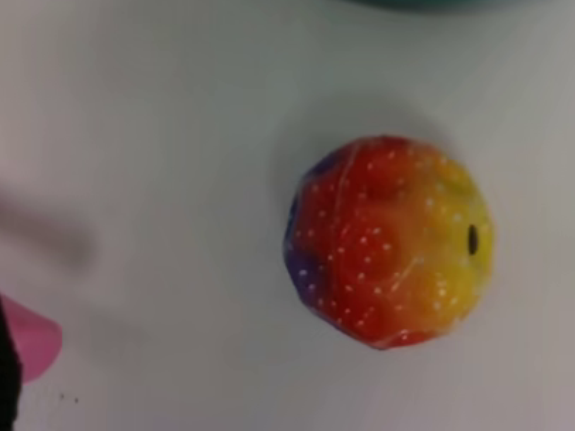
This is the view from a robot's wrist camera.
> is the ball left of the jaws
no
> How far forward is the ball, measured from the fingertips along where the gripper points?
11.8 cm
